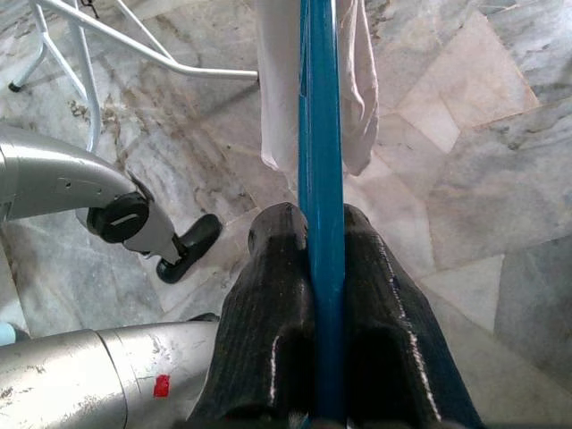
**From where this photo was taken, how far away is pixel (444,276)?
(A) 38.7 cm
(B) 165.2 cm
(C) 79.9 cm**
C

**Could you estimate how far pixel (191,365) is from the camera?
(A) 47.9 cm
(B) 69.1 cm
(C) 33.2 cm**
C

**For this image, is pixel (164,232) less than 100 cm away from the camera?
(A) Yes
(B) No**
A

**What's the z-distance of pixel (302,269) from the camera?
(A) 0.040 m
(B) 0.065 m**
B

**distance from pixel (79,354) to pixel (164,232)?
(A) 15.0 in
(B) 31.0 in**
A

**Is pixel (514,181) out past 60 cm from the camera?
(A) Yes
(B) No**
A

